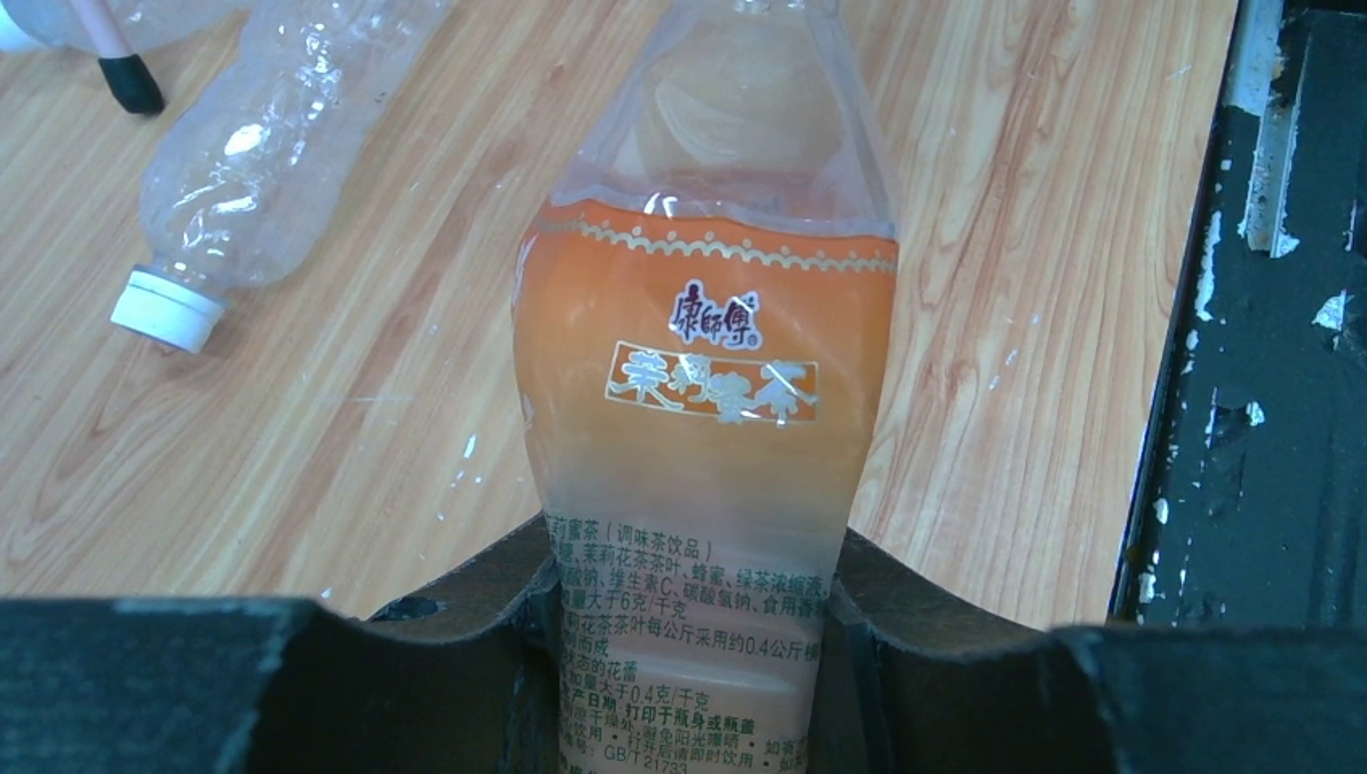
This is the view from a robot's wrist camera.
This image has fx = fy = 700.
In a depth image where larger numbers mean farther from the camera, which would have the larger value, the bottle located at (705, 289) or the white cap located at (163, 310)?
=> The white cap
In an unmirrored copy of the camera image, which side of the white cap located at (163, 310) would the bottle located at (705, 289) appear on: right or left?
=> Right
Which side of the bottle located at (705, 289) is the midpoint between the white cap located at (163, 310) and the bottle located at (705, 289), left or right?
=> Left
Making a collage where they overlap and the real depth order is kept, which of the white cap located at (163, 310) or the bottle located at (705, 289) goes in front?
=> The bottle
